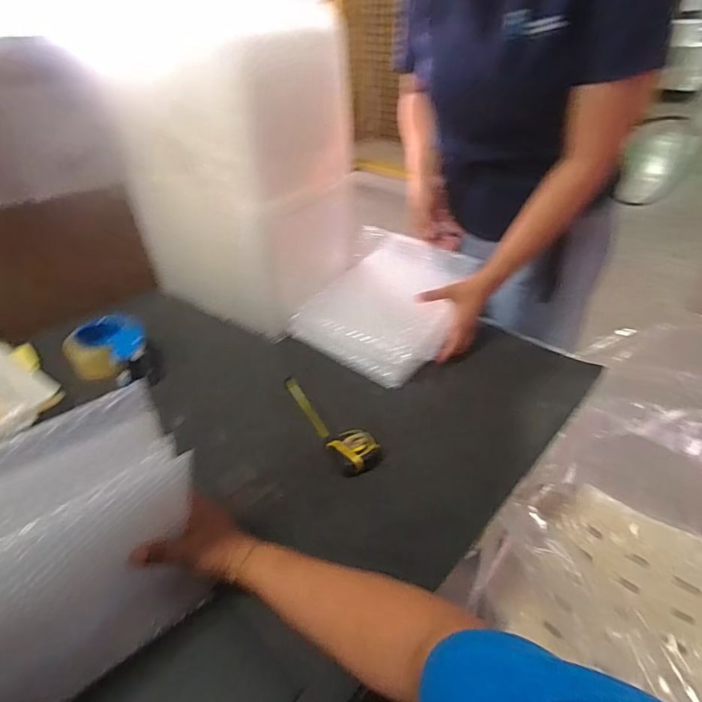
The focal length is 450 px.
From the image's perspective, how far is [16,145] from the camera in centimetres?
77.5

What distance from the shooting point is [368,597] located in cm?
39.7

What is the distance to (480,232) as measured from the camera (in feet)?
2.50

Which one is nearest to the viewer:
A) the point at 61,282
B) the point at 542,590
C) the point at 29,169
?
the point at 542,590

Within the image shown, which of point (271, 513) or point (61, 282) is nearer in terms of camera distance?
point (271, 513)

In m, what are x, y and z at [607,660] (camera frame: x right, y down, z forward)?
(0.364, 0.440, 0.644)

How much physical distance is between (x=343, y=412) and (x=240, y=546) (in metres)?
0.27

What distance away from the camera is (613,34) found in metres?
0.55

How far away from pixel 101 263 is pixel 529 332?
86.3 cm

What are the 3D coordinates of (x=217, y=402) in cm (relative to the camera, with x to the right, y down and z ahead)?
(-20.4, 7.9, 69.4)

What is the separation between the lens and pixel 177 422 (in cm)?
66.2

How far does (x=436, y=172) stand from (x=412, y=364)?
0.35 m

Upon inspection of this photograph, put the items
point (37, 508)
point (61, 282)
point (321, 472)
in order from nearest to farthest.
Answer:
point (37, 508), point (321, 472), point (61, 282)

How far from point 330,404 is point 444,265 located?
1.104ft

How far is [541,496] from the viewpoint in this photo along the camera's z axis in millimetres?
832

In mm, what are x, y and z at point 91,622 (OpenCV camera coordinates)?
(-275, 287, 480)

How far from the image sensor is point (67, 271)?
0.91m

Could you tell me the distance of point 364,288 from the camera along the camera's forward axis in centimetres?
81.8

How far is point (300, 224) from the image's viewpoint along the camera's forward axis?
2.629ft

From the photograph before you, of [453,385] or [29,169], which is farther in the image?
[29,169]

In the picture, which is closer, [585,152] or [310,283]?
[585,152]

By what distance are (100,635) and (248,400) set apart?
32.9 cm

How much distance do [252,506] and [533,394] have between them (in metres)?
0.45
